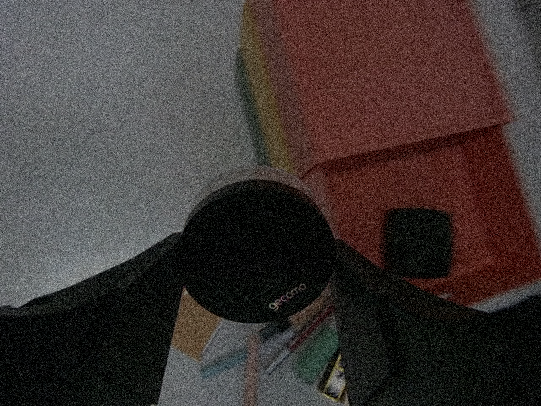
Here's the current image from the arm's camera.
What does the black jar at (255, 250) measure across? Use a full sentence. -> Measured across, the black jar at (255, 250) comes to 6.0 cm.
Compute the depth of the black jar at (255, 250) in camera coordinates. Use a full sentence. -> The z-distance from the camera to the black jar at (255, 250) is 12.6 cm.
